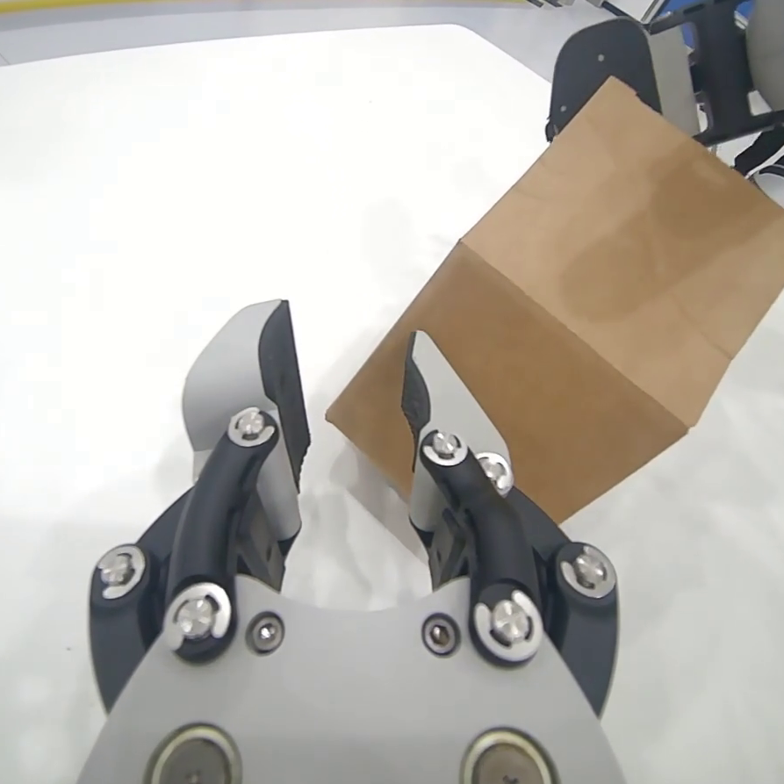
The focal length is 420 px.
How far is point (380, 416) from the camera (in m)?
0.154
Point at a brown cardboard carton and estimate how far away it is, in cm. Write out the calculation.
Pixel: (593, 311)
Endpoints: (459, 242), (692, 424)
Size in the image = sqrt((692 - 459)^2 + (424 - 242)^2) = 296 px
Actual size ≈ 7.8 cm
Depth = focal length * actual size / size in the image = 420 * 7.8 / 296 = 11.1 cm
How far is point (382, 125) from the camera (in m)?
0.369
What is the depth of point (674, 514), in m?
0.224
